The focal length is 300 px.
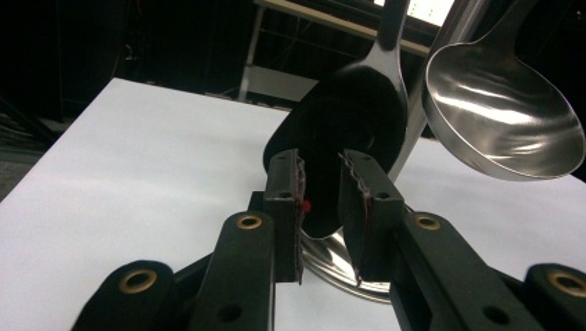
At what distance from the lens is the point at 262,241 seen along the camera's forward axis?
2.51 inches

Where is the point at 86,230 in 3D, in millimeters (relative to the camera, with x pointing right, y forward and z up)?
(-117, 169, -37)

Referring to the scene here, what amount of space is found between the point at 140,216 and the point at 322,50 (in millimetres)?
1618

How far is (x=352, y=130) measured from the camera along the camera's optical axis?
14.8 centimetres

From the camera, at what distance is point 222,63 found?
1.554m

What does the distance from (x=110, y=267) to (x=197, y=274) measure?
0.121 m

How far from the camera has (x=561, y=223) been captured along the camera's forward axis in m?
0.376

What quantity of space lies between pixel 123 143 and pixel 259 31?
1417mm

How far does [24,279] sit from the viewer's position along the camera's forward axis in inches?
5.42

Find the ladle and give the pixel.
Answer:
[500,115]

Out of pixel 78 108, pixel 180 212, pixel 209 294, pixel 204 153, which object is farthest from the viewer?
pixel 78 108

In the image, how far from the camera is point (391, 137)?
15.0 cm

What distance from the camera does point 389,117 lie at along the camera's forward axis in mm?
145

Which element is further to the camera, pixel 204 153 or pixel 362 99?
pixel 204 153

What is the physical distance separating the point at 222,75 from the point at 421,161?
1.375 metres

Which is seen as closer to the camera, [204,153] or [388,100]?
[388,100]

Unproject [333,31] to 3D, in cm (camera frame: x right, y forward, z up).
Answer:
(21.2, 158.7, 71.0)

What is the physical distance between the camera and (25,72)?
1016mm
